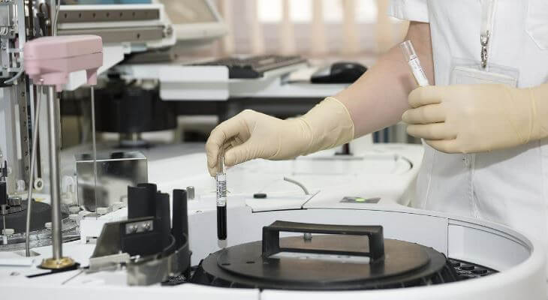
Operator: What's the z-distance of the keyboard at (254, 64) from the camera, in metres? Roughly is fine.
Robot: 3.16 m.
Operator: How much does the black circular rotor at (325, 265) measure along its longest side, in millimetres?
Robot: 331 mm.
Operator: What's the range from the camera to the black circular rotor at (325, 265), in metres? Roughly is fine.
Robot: 1.59 m.
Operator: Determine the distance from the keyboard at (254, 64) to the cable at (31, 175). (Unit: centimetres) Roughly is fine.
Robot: 160 cm.
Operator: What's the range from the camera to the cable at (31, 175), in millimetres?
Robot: 1598 mm.
